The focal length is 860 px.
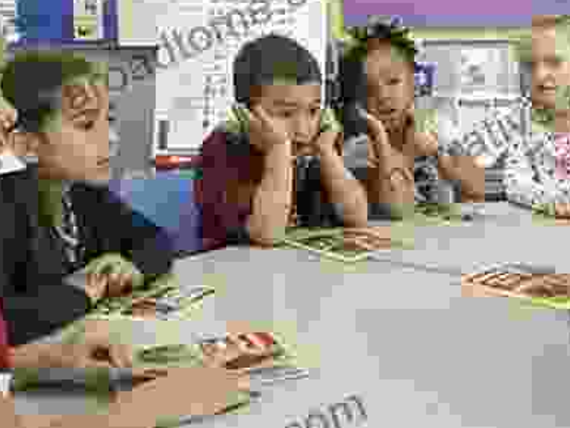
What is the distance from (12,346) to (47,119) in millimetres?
474

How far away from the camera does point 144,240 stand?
1.57m

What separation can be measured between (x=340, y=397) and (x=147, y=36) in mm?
2128

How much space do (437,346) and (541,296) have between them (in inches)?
11.7

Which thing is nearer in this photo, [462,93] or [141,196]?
[141,196]

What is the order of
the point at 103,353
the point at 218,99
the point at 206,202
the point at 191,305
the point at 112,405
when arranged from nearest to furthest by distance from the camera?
1. the point at 112,405
2. the point at 103,353
3. the point at 191,305
4. the point at 206,202
5. the point at 218,99

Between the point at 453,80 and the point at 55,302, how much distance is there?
2.03 meters

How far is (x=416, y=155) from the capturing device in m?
2.31

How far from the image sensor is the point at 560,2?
9.59 ft

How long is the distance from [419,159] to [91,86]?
102 cm

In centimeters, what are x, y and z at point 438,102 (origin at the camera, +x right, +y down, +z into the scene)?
(54, -40, 300)

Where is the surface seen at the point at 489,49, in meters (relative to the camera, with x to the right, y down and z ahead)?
(0.72, -0.58, 2.95)

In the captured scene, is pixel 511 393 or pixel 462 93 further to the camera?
pixel 462 93

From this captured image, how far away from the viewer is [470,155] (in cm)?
254

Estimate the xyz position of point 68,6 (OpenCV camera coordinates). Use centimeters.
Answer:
(-69, -67, 281)

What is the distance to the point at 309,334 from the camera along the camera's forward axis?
117 cm

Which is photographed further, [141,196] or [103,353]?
[141,196]

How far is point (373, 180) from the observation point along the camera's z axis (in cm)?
217

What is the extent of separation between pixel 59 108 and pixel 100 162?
118mm

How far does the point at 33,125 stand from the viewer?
1529mm

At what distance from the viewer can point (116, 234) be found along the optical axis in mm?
1608

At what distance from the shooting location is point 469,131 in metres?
2.94

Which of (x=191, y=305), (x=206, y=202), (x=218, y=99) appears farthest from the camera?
(x=218, y=99)
